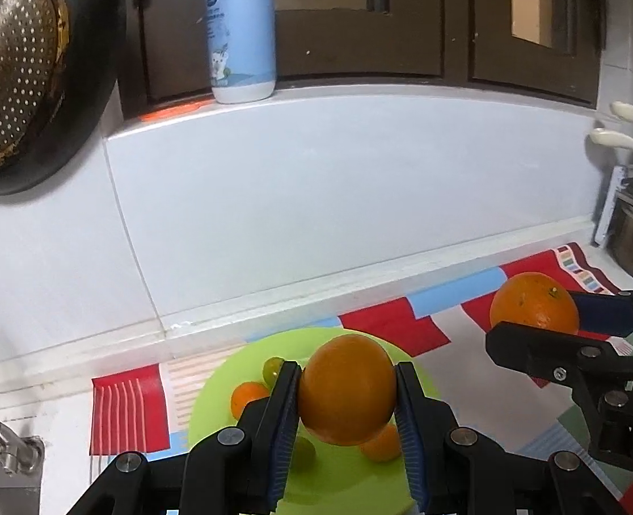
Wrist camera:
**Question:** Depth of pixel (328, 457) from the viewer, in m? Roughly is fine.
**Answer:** 0.25

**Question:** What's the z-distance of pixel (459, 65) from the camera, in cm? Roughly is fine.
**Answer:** 36

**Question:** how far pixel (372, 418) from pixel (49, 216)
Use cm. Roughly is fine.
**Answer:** 31

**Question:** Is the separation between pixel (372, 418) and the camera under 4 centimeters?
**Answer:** no

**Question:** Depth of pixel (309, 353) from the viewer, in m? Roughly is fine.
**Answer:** 0.34

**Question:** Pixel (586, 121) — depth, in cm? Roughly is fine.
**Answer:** 38

